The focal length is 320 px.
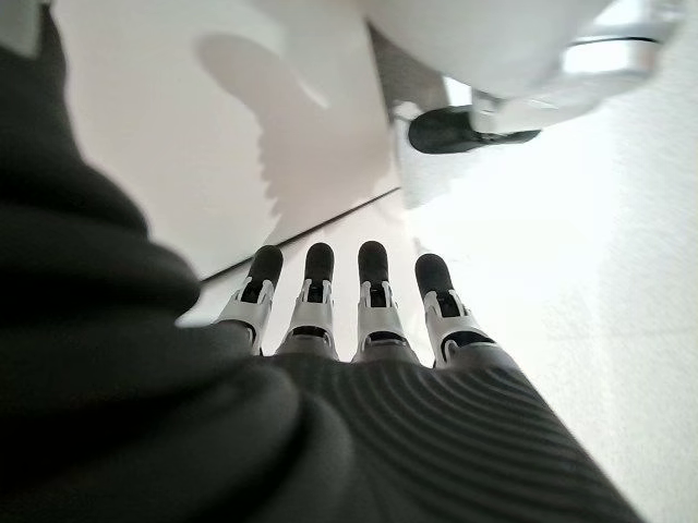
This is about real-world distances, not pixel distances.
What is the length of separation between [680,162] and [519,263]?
22.2cm

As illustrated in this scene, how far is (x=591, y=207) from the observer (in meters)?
0.451

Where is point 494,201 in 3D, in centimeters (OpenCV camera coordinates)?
(26.9, -9.7, 49.7)

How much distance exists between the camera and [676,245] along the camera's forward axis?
16.52 inches

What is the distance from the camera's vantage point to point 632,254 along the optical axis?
0.446 m

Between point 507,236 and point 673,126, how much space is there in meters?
0.229

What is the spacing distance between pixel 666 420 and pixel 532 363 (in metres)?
0.198

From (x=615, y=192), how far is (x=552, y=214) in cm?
7.7

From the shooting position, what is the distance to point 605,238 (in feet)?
1.492

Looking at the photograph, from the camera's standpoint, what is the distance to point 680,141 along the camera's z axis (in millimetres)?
388

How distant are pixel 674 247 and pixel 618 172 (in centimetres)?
12.6

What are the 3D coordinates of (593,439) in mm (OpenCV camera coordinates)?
(459, 295, 531)

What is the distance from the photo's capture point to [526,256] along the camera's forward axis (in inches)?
19.79

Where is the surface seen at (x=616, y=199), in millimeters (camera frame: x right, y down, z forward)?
(406, -88, 437)

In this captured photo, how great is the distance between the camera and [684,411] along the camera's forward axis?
1.501 feet

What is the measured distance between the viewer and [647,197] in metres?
0.421

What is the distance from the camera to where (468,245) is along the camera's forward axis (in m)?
0.529

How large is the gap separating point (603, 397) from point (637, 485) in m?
0.171
